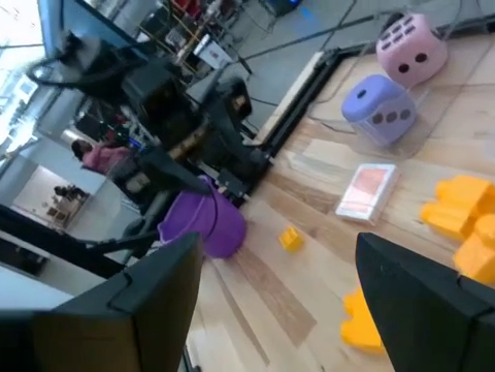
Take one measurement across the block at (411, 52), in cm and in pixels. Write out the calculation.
Physical span ≈ 10.4 cm
Edge pixels: (392, 26), (430, 76)
Apparent span = sqrt((430 - 392)^2 + (76 - 26)^2) = 63 px
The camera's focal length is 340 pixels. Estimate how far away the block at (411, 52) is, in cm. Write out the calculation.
Distance = focal length * physical span / apparent span = 340 * 10.4 / 63 = 56.1 cm
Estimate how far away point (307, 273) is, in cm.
51.4
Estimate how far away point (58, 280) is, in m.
4.984
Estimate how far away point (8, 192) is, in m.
4.901
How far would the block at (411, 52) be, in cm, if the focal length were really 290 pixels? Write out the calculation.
Distance = focal length * physical span / apparent span = 290 * 10.4 / 63 = 47.9 cm
